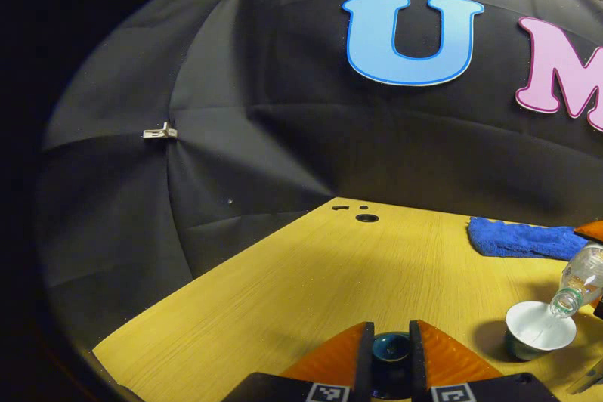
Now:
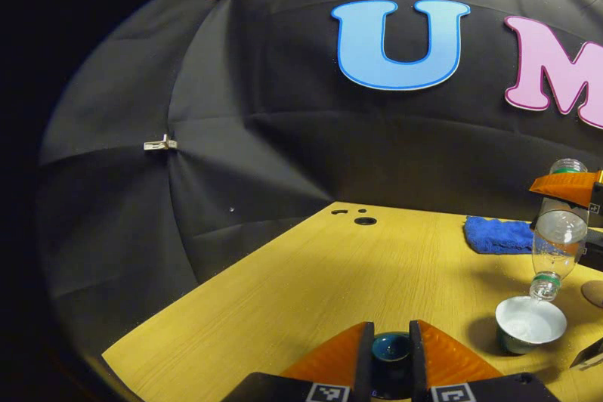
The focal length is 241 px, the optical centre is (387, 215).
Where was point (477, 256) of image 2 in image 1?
[481, 258]
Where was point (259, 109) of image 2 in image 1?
[263, 100]
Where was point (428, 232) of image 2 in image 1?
[431, 232]
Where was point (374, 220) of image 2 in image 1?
[376, 217]
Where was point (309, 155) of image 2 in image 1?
[312, 148]
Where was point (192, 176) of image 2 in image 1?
[191, 166]
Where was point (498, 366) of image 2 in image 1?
[501, 368]
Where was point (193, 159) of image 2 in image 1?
[193, 149]
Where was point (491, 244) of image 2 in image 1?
[496, 246]
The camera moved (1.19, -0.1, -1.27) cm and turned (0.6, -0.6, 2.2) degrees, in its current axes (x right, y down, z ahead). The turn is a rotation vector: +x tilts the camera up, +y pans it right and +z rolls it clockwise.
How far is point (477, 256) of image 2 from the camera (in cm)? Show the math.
Same point in image 1: (481, 258)
Lens distortion: too large to triangulate
Estimated depth ≈ 42.4 cm
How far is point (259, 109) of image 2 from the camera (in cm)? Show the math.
Same point in image 1: (263, 100)
Lens distortion: too large to triangulate
Estimated depth ≈ 55.9 cm
